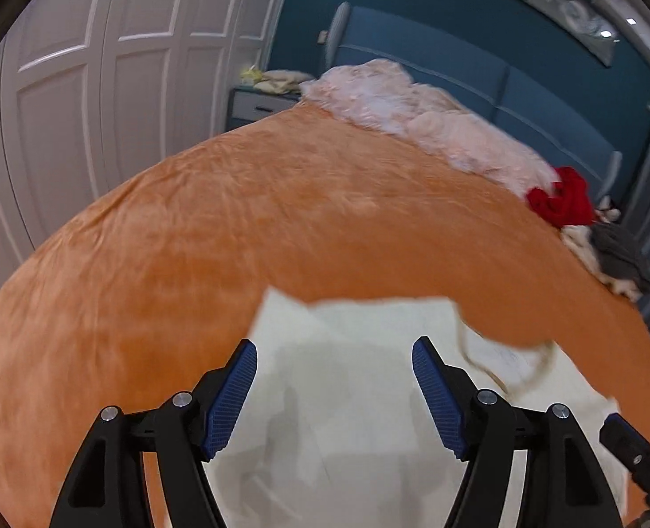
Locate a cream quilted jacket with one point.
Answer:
[357,419]

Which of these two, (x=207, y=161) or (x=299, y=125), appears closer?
(x=207, y=161)

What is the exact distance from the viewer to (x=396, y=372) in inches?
7.90

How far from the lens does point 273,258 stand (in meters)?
0.309

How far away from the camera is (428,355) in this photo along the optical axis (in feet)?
0.314

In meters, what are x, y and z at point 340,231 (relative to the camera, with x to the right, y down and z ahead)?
(0.022, -0.046, 0.382)

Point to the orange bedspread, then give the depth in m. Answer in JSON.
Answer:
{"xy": [201, 251], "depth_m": 0.287}

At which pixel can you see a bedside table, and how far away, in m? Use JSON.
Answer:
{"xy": [260, 104], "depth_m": 1.305}

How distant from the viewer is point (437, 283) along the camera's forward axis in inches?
13.67

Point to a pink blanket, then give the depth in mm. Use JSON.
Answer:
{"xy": [423, 115], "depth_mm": 889}

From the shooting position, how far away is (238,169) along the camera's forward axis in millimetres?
450

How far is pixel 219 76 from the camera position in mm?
1138

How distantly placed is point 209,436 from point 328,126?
0.907 m

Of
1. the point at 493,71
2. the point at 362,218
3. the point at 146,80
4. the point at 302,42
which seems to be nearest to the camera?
the point at 362,218

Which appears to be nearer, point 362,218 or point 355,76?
point 362,218

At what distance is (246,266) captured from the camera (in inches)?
11.41

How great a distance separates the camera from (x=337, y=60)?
116.5cm

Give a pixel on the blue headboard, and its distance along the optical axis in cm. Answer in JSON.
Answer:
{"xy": [466, 69], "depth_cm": 102.3}

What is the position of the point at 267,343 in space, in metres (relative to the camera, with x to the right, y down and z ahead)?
(-0.042, 0.058, 0.193)

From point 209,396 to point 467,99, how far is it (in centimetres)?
155.4

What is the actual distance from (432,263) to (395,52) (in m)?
1.306

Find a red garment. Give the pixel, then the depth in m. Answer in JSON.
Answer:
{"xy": [559, 197], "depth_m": 0.812}

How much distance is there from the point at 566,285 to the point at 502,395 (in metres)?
0.477
